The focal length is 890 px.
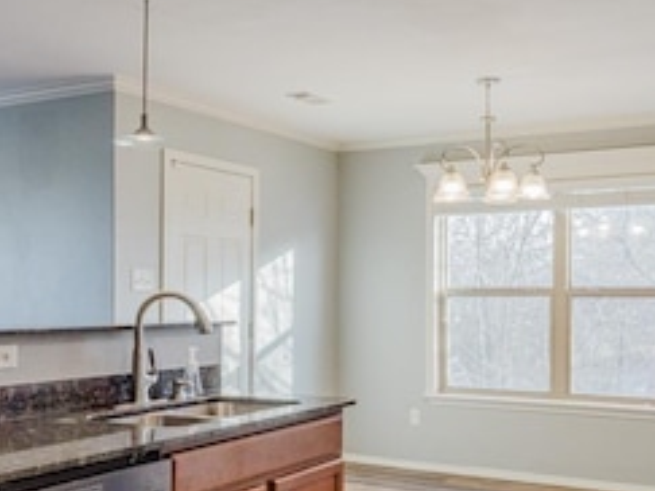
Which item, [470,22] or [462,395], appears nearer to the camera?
[470,22]

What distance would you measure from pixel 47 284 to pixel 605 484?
3.65 m

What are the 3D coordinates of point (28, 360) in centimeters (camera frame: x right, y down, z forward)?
(-95, 37, 278)

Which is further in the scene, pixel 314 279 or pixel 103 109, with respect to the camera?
pixel 314 279

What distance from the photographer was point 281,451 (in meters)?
2.83

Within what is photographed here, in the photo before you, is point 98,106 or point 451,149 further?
point 451,149

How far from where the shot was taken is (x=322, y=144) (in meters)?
6.55

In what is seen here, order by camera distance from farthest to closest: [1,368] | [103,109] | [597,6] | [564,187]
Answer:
[564,187]
[103,109]
[597,6]
[1,368]

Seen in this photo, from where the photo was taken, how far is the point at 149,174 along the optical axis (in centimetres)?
488

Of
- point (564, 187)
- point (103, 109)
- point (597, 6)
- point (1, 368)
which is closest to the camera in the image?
point (1, 368)

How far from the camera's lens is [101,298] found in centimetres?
465

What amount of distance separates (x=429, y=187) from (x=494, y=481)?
2.07 m

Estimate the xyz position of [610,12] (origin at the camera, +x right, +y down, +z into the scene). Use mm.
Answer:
(1123, -922, 3678)

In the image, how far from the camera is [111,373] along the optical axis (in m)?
3.08

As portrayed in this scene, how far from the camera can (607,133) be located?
580 cm

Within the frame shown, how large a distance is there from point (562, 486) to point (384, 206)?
2.31 m

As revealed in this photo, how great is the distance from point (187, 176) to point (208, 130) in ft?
1.25

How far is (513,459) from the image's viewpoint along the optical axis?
5.96 metres

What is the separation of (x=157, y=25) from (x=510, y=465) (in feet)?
12.4

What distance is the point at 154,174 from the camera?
493 centimetres

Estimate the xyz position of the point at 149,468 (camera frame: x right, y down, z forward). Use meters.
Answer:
(-0.46, 0.58, 2.25)

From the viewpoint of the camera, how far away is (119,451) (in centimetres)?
217

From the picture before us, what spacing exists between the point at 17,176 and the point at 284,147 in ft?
6.14
